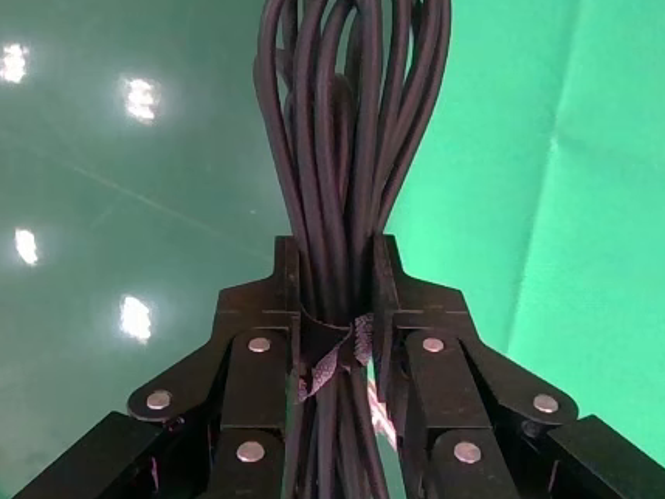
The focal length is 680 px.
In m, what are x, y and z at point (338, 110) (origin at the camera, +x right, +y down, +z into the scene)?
(0.001, -0.031, 0.150)

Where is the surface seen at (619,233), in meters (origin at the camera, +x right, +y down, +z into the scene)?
(0.144, -0.008, 0.348)

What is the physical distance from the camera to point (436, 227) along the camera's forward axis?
415 mm

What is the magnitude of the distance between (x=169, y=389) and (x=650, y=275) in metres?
0.30

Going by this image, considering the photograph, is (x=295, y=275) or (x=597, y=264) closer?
(x=295, y=275)

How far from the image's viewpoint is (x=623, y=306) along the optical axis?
1.163ft

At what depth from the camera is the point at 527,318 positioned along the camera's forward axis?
0.39 metres

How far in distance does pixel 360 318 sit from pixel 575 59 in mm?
243

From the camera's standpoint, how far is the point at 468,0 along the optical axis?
371 millimetres

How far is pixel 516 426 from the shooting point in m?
0.11

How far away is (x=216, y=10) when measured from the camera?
1.636ft

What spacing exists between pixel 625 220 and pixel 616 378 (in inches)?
3.37

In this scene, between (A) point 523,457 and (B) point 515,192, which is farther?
(B) point 515,192

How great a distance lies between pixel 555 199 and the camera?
365 millimetres

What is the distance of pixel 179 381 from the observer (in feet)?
0.37

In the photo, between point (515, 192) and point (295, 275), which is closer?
point (295, 275)

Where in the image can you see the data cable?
[352,70]

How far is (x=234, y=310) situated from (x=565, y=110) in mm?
268
